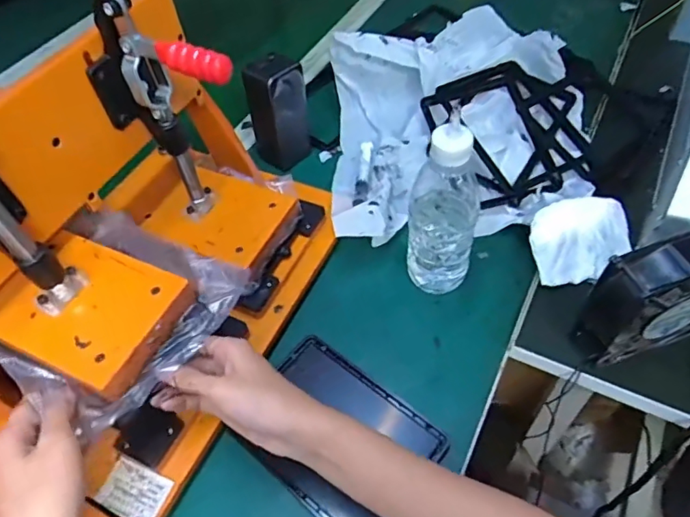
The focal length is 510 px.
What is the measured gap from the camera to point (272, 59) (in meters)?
0.58

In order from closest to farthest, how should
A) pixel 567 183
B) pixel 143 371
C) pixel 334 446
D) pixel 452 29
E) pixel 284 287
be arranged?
1. pixel 334 446
2. pixel 143 371
3. pixel 284 287
4. pixel 567 183
5. pixel 452 29

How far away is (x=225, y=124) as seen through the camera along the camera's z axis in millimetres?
563

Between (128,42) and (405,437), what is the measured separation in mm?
386

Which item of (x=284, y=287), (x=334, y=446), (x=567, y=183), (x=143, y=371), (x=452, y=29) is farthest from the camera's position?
(x=452, y=29)

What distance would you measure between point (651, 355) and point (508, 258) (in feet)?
0.53

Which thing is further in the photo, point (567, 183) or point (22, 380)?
point (567, 183)

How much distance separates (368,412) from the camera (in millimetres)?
455

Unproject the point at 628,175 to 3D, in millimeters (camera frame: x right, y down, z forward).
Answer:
(331, -97, 601)

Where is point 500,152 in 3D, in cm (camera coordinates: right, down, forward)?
(18.2, -12.4, 60.2)

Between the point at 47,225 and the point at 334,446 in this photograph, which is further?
the point at 47,225

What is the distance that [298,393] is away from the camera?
1.221ft

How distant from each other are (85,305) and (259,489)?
202 millimetres

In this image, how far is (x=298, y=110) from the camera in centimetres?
61.7

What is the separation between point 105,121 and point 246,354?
0.753 ft

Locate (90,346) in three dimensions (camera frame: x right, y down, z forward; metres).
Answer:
(-0.188, 0.065, 0.379)

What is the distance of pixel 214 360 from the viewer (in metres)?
0.41

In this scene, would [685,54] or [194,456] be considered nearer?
[194,456]

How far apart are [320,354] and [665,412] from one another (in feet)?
0.99

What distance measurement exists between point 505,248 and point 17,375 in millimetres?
460

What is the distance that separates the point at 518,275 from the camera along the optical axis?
1.792ft

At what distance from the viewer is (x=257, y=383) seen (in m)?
0.37

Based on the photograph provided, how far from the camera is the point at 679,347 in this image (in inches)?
18.37
